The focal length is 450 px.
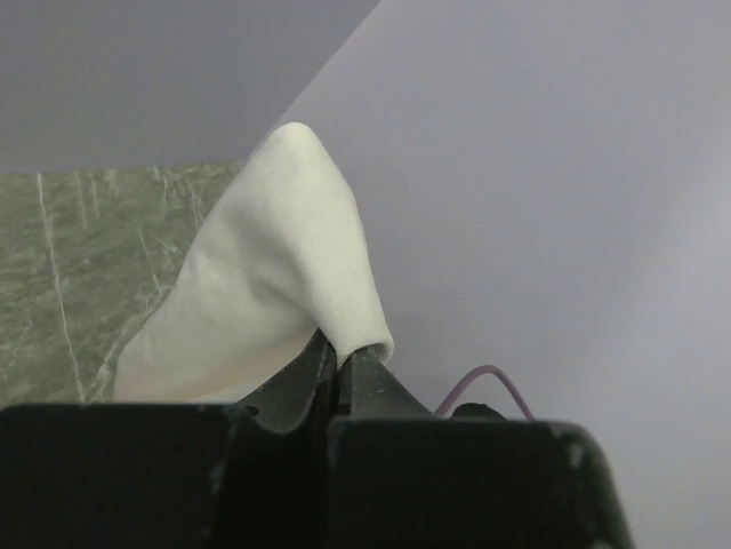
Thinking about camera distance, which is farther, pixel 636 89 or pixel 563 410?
pixel 563 410

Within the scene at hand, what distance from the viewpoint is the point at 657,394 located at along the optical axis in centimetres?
57.9

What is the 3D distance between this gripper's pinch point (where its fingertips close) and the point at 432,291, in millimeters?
574

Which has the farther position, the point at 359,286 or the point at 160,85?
the point at 160,85

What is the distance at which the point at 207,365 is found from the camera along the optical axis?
0.532 ft

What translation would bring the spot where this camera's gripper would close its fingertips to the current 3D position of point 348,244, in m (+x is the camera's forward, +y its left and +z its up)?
(-0.015, -0.001, 0.028)

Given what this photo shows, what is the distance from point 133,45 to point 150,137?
176 millimetres

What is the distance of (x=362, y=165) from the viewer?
2.358 feet

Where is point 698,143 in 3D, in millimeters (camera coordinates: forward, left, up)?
(491, -372, 149)

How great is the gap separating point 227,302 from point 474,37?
572mm

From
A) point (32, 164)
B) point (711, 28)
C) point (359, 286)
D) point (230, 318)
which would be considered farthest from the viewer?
point (32, 164)

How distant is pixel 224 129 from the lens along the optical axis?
72.2 centimetres

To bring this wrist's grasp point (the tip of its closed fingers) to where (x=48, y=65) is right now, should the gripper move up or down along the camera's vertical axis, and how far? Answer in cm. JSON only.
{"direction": "up", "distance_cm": 22.9}

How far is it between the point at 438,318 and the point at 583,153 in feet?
1.035

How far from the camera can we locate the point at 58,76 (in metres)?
0.460

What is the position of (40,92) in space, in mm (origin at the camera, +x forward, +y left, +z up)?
(465, 340, 195)

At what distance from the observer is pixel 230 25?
526 millimetres

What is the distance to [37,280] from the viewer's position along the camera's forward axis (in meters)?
0.507

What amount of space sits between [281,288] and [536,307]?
564mm

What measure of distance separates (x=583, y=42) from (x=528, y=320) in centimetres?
36.0

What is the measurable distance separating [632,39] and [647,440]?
1.661ft

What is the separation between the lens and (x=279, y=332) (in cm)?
14.5

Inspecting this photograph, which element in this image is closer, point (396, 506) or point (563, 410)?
point (396, 506)

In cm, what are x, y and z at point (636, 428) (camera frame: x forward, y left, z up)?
(60.2, -37.1, -20.5)

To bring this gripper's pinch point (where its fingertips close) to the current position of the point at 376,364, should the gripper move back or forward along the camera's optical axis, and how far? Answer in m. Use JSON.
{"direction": "back", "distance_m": 0.045}

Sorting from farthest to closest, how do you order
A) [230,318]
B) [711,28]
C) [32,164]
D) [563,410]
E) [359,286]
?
[563,410] → [32,164] → [711,28] → [230,318] → [359,286]

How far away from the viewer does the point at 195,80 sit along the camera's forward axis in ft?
1.902
